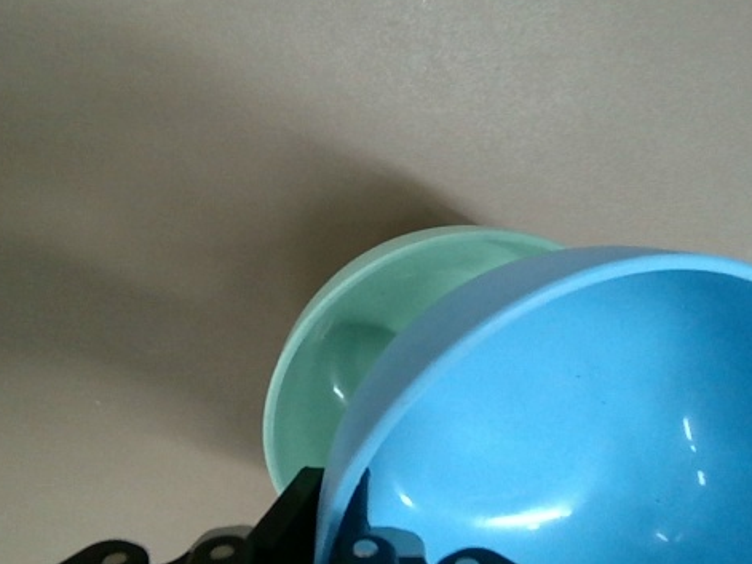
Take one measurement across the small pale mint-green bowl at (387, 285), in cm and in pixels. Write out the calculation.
True size ~ 9.7 cm
Edges: (264, 429), (484, 227)
Size in pixels = sqrt((484 - 264)**2 + (429 - 227)**2) = 299 px
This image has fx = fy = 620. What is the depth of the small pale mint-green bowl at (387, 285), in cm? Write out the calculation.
Distance from the camera = focal length * true size / size in pixels = 620 * 9.7 / 299 = 20.1 cm
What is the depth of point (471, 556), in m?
0.111
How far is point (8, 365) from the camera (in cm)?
23.0
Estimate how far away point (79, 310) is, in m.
0.227
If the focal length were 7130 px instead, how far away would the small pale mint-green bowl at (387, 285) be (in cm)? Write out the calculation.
Distance from the camera = focal length * true size / size in pixels = 7130 * 9.7 / 299 = 231.3 cm
